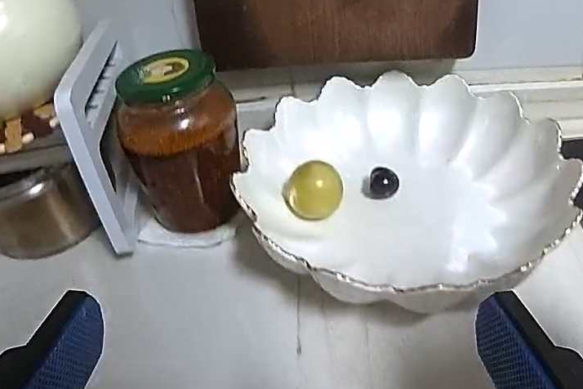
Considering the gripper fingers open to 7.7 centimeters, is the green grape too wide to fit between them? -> no
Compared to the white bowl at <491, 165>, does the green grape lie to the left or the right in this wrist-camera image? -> left
